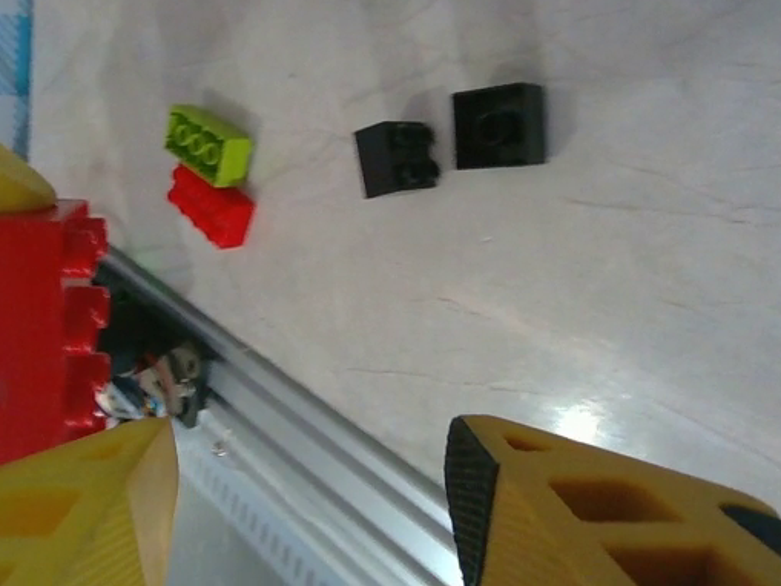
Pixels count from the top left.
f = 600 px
**To end up at the lime-green lego near (206, 143), does the red lego near (28, 312) have to move farther from the camera or closer to it?**
farther

**Suppose the fingers open to 0.07m. Is the lime-green lego near (206, 143) too wide to slip between them? Yes or no?**
no

**Which vertical direction in the image is the red lego near (28, 312) from the lime-green lego near (206, 143)? Answer up or down.**
down

